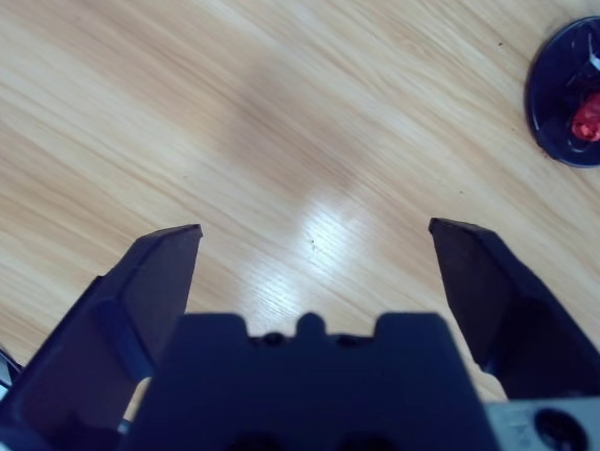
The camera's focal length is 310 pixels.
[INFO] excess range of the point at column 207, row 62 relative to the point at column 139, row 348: 0.149 m
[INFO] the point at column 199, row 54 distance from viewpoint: 0.227 m
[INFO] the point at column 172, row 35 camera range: 0.225 m
